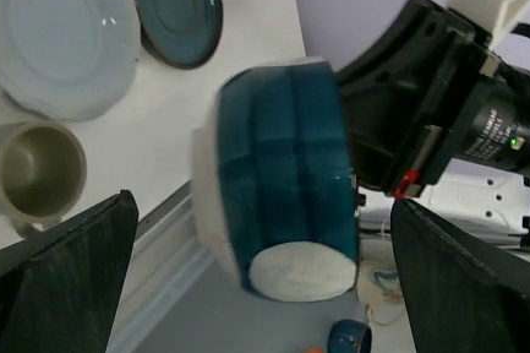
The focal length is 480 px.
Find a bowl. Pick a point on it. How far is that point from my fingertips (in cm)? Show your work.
Where the fingertips would meet: pixel (261, 204), depth: about 14.9 cm
Bowl: pixel (277, 182), depth: about 17.7 cm
Forward = object depth - fingertip depth = 17.7 - 14.9 = 2.8 cm
Right of the fingertips: about 0.5 cm
Down from the fingertips: about -0.5 cm
Distance = sqrt(forward^2 + right^2 + down^2) = sqrt(2.8^2 + 0.5^2 + (-0.5)^2) = 2.9 cm
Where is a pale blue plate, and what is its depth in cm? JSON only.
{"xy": [50, 17], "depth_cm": 36.4}
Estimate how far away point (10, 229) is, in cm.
34.6
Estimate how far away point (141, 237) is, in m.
0.463
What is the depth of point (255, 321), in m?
0.643
